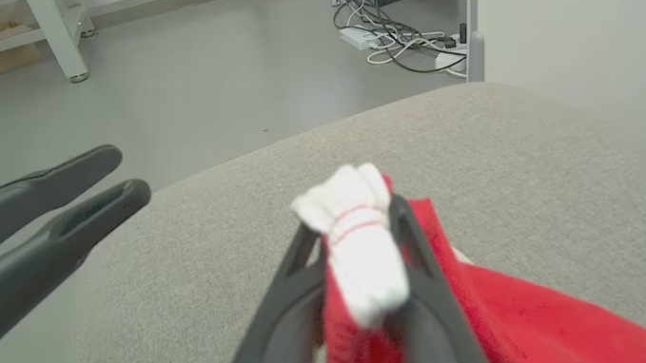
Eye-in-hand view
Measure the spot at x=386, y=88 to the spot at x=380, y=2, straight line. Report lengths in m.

~0.788m

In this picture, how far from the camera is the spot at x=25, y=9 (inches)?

Roughly 103.6in.

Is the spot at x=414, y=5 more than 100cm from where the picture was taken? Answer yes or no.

Yes.

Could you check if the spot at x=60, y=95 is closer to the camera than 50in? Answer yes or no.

No.

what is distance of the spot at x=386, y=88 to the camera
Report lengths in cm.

Somewhere near 145.6cm.

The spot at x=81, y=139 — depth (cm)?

Roughly 172.4cm from the viewpoint.

